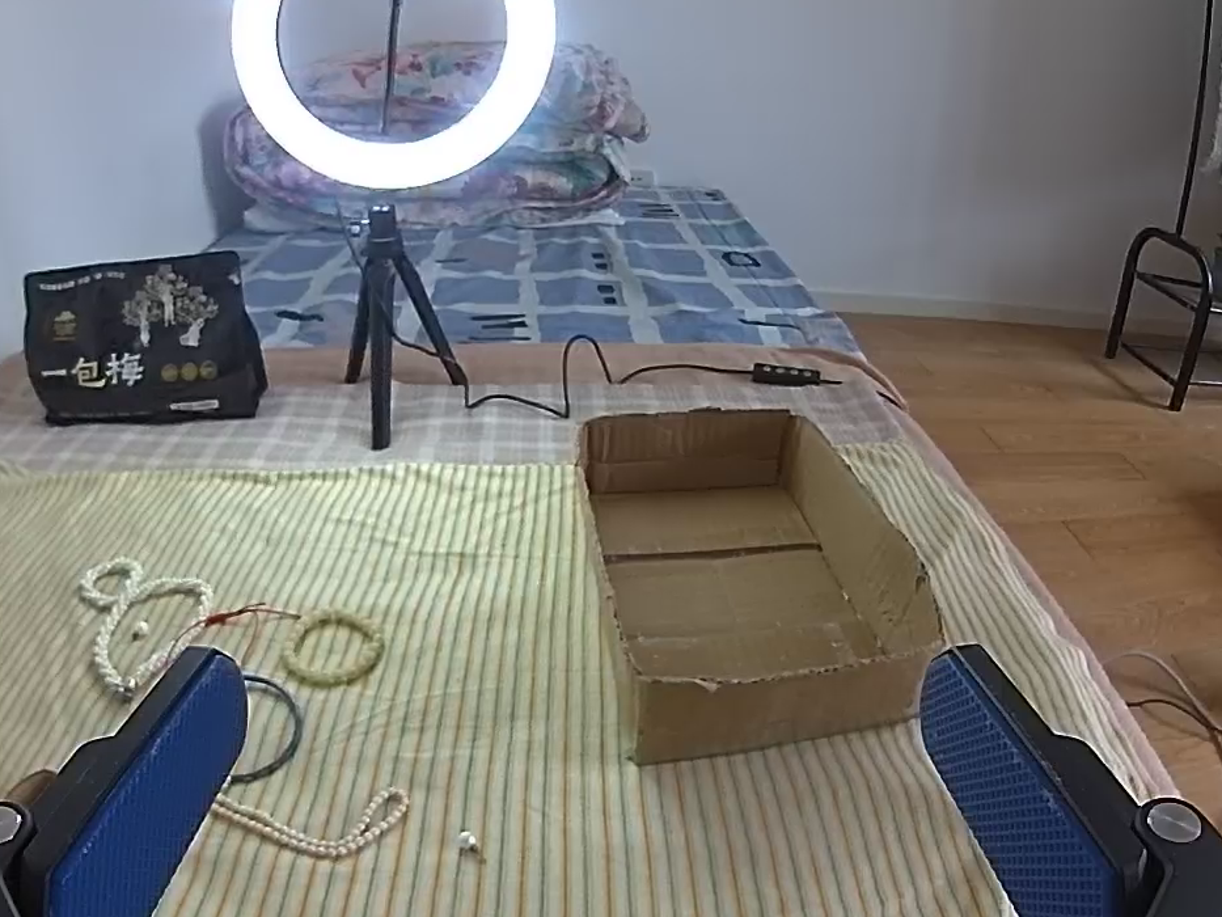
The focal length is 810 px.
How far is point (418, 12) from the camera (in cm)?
161.2
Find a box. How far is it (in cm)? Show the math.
Location: (778, 613)
Edges: (610, 594), (910, 543)
Size in the image = √((910 - 610)² + (594 - 543)²) = 304 px
Actual size ≈ 18.4 cm
Distance = focal length × actual size / size in the image = 810 × 18.4 / 304 = 49.0 cm
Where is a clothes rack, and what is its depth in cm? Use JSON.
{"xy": [1185, 288], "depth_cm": 160.8}
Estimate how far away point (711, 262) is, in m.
1.27
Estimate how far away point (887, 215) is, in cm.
190.5
